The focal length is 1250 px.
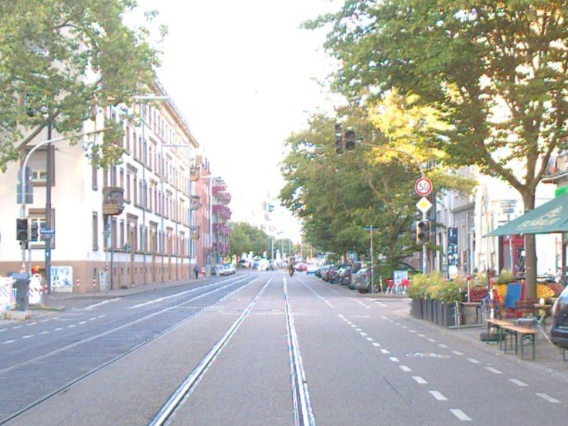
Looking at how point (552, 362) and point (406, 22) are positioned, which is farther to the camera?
point (406, 22)

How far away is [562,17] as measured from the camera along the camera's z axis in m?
28.2

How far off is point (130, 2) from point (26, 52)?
24.1ft

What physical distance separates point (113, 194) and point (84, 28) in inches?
692

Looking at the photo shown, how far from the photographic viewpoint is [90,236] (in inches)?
2689

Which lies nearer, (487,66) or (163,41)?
(487,66)

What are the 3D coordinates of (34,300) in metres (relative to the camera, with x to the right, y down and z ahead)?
(-9.58, 3.21, 48.05)

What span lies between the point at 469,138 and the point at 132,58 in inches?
1191

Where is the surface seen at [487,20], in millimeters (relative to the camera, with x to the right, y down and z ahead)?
(4854, -4373, 29805)

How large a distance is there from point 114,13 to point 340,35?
2765 centimetres

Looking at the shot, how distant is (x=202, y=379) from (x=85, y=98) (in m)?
43.8

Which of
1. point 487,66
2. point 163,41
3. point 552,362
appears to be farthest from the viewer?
point 163,41

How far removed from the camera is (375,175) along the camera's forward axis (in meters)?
69.3

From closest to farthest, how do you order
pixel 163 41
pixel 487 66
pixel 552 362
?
pixel 552 362, pixel 487 66, pixel 163 41

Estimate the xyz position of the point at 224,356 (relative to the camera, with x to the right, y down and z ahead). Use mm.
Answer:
(-1047, 2384, 21828)

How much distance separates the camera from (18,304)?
4112 centimetres

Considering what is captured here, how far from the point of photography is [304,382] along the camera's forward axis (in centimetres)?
1671

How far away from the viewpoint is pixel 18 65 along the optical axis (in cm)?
5791

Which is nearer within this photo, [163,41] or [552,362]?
[552,362]

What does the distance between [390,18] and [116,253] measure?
48.7 meters

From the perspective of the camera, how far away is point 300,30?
3213 centimetres

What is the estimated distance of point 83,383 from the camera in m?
16.9

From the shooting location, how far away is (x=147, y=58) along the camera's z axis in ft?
189
